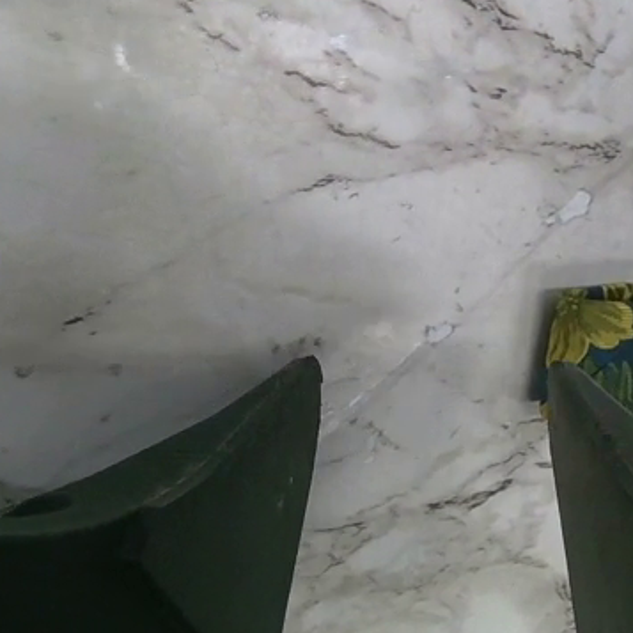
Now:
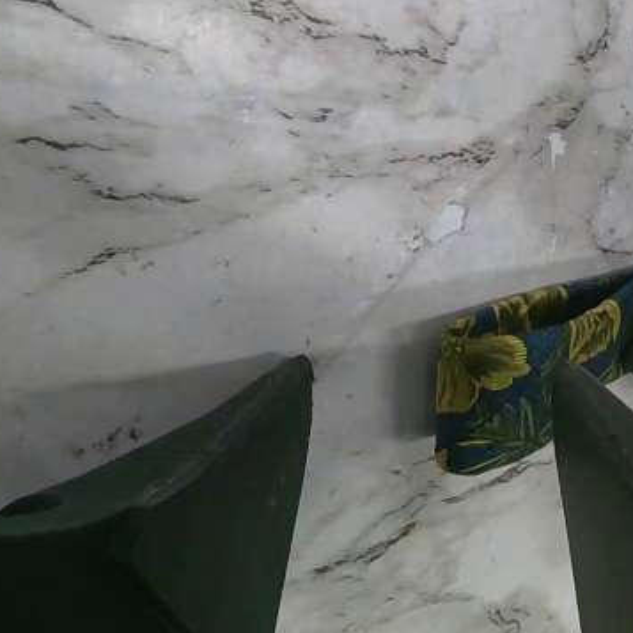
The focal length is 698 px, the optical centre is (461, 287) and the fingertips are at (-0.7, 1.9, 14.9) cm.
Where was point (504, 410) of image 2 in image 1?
[607, 369]
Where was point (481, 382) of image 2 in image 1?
[591, 339]
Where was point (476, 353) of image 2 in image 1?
[589, 312]
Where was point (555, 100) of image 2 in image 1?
out of view
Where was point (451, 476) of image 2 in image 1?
[546, 440]
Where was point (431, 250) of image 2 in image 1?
[561, 228]
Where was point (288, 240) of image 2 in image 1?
[457, 195]
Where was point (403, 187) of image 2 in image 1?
[548, 167]
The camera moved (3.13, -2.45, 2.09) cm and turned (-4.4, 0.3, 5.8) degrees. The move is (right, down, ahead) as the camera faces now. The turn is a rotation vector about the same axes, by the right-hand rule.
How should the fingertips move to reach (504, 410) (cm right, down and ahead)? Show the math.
Same point in image 1: (607, 369)
Lens distortion: small
With the camera's turn undone = (607, 369) rotated by (4.4, -0.3, -5.8) degrees = (607, 300)
Parallax in y = 300 − 410 = -110 px
Pixels from centre = 300 − 287 = 13 px
Depth = (focal length × move down − pixels from centre × move ahead) ÷ parallax = (698 × (-2.45) − 13 × 2.09) ÷ (-110) = (-1710.1 − 27.17) ÷ (-110) = -1737.27 ÷ (-110) = 15.8 cm
Right of the camera = (x − centre x) × depth ÷ focal length = (504 − 461) × 15.8 ÷ 698 = 1.0 cm
Down from the camera = (y − centre y) × depth ÷ focal length = (410 − 287) × 15.8 ÷ 698 = 2.8 cm
Offset = (right, down, depth) − fingertips = (1.0, 2.8, 15.8) − (-0.7, 1.9, 14.9) = (1.7, 0.9, 0.9) cm
Between the fingers? maybe
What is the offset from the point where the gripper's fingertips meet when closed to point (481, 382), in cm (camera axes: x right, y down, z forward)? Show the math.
Same point in image 1: (591, 339)
Lens distortion: small
With the camera's turn undone = (591, 339) rotated by (4.4, -0.3, -5.8) degrees = (589, 272)
Parallax in y = 272 − 382 = -110 px
Pixels from centre = 272 − 287 = -15 px
Depth = (focal length × move down − pixels from centre × move ahead) ÷ parallax = (698 × (-2.45) − (-15) × 2.09) ÷ (-110) = (-1710.1 − (-31.35)) ÷ (-110) = -1678.75 ÷ (-110) = 15.3 cm
Right of the camera = (x − centre x) × depth ÷ focal length = (481 − 461) × 15.3 ÷ 698 = 0.4 cm
Down from the camera = (y − centre y) × depth ÷ focal length = (382 − 287) × 15.3 ÷ 698 = 2.1 cm
Offset = (right, down, depth) − fingertips = (0.4, 2.1, 15.3) − (-0.7, 1.9, 14.9) = (1.1, 0.2, 0.4) cm
Between the fingers? yes
